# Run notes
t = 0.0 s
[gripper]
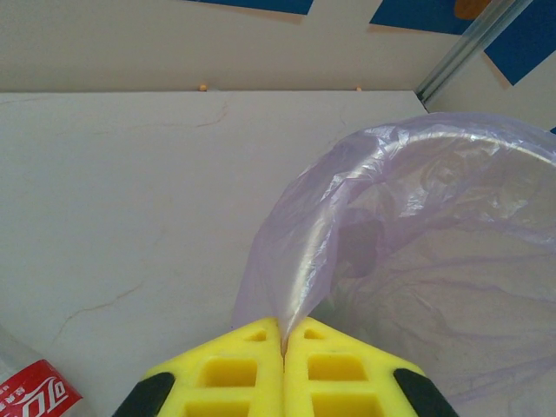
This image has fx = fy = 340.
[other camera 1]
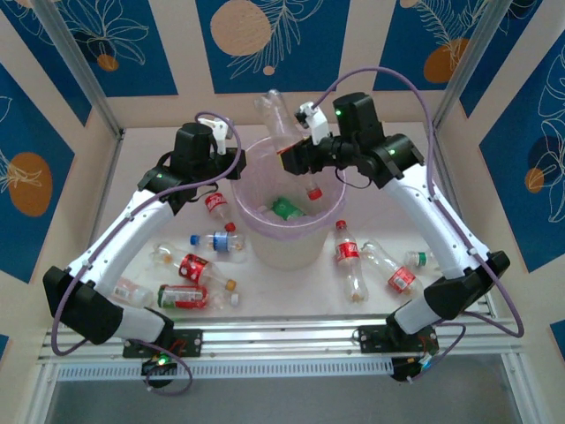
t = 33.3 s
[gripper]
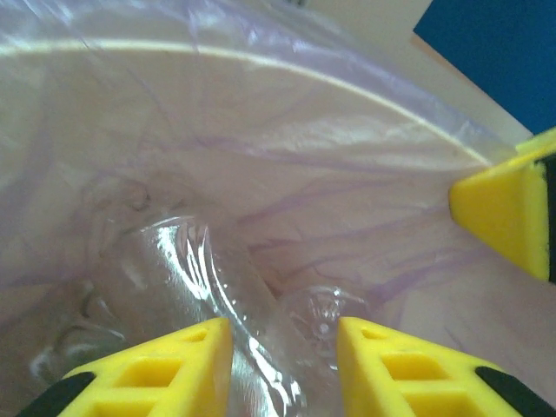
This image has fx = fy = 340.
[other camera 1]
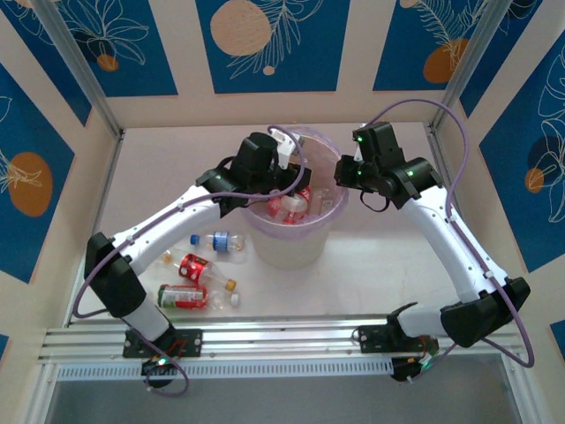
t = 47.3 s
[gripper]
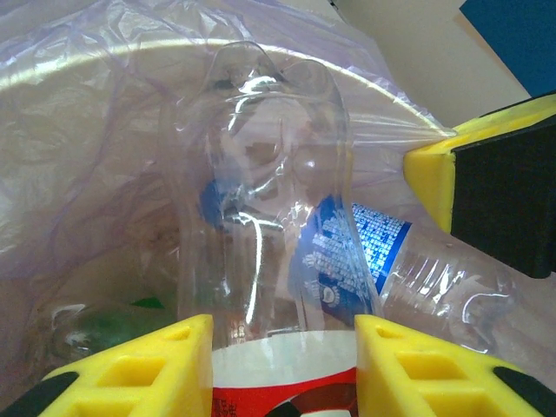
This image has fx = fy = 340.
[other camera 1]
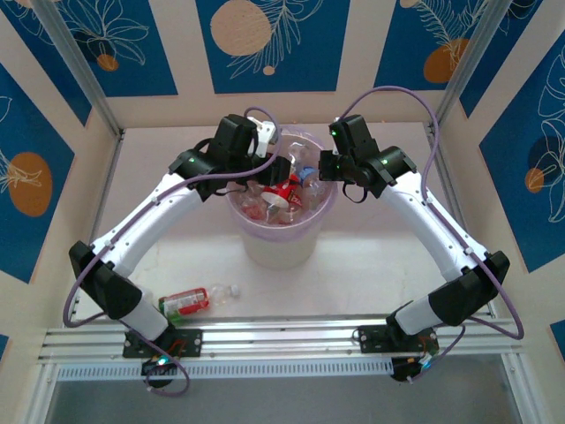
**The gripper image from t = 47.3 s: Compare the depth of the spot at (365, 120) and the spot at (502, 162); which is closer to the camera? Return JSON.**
{"result": "spot at (502, 162)"}

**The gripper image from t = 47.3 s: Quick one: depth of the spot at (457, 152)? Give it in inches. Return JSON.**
{"result_in": 4.9}

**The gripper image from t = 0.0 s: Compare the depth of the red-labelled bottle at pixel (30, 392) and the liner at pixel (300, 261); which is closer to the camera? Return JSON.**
{"result": "liner"}

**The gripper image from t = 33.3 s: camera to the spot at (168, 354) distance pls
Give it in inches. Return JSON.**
{"result_in": 2.8}

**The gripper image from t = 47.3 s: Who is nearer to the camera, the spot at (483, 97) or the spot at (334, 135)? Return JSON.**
{"result": "spot at (334, 135)"}

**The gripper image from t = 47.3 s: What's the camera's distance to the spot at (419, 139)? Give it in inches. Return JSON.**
{"result_in": 5.8}

